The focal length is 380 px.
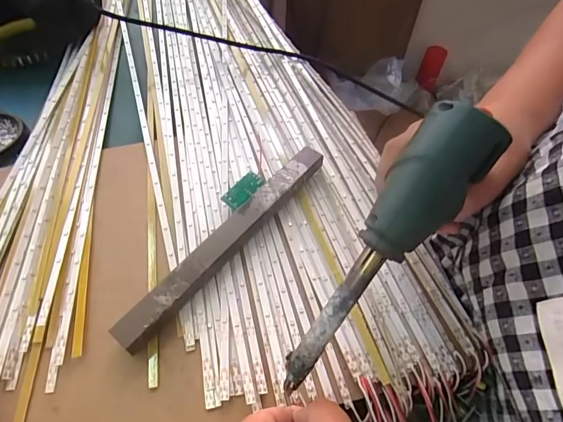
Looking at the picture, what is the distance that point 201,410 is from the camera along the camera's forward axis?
23.6 cm

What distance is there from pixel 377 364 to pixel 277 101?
274 millimetres

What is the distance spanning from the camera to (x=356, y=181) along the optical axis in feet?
1.158

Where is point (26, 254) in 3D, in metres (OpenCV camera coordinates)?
(-0.200, 0.034, 0.288)

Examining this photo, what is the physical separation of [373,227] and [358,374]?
11.2 centimetres

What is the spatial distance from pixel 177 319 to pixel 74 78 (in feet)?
0.998

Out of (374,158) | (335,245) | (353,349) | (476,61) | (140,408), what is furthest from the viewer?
(476,61)

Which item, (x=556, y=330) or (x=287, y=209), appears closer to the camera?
(x=556, y=330)

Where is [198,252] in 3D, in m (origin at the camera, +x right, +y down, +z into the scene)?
(-0.062, 0.031, 0.281)

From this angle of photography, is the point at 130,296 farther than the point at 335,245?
No

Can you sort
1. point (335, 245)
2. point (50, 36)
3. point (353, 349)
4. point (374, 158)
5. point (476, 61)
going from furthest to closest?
point (476, 61) > point (50, 36) > point (374, 158) > point (335, 245) > point (353, 349)

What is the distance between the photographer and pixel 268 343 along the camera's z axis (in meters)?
0.263

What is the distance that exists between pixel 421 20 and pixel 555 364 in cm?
116.3

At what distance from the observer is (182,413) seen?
235mm

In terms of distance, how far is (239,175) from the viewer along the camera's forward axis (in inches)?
13.74

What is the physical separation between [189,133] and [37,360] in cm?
22.9

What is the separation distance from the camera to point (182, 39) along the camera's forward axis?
44.9cm

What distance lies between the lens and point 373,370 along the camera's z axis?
0.857ft

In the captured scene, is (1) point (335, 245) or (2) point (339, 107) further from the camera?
(2) point (339, 107)

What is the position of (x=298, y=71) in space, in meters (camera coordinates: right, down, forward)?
(0.019, -0.162, 0.444)

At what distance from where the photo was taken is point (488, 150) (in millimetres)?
198

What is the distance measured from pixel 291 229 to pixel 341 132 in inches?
5.04

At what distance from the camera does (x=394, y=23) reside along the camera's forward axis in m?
1.547
